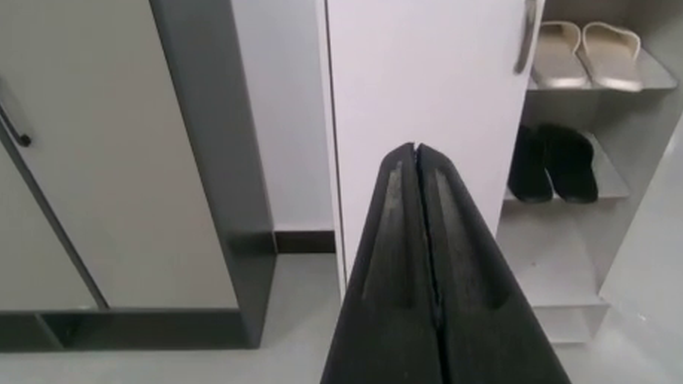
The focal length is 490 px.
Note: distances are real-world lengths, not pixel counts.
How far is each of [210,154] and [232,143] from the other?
10.4 cm

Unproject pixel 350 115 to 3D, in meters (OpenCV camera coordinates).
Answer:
(0.012, -0.093, 0.599)

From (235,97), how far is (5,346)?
0.683m

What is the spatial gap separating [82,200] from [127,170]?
3.83 inches

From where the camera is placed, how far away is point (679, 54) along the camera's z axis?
615mm

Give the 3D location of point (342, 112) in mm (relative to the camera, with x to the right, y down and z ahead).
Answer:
(3, -96, 597)

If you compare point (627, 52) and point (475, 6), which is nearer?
point (475, 6)

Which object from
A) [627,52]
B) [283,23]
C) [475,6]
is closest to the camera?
[475,6]

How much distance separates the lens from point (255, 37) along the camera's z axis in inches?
32.56

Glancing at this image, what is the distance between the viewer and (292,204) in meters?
1.077

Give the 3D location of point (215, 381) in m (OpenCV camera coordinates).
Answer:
(-0.233, 0.352, 0.941)

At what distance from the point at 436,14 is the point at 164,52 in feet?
0.990

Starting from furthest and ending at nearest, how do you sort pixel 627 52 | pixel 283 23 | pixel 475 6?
pixel 283 23, pixel 627 52, pixel 475 6

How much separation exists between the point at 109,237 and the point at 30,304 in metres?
0.258

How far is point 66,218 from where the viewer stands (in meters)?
0.742

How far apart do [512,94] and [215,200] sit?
425 mm

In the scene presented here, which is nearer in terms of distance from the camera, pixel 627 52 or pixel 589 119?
pixel 627 52

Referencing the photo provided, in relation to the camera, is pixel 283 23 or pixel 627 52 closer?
pixel 627 52

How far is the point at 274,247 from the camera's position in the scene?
110.3cm

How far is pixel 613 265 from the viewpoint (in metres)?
0.789

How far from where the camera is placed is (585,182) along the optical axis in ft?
2.512

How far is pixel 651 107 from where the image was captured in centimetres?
68.6

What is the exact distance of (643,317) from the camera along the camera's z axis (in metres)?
0.781
